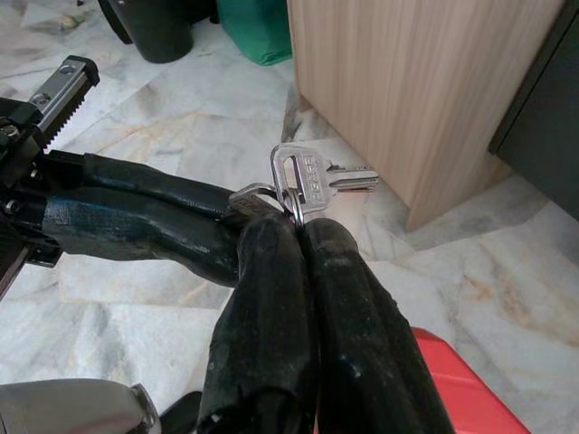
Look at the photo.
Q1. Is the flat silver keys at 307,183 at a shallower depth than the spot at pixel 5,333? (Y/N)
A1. Y

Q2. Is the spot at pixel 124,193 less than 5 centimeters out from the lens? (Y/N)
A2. N

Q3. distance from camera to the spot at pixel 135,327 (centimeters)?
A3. 87.8 centimeters

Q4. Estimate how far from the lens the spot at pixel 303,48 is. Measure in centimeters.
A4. 98.7 centimeters

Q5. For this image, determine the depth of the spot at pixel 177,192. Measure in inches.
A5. 5.1 inches

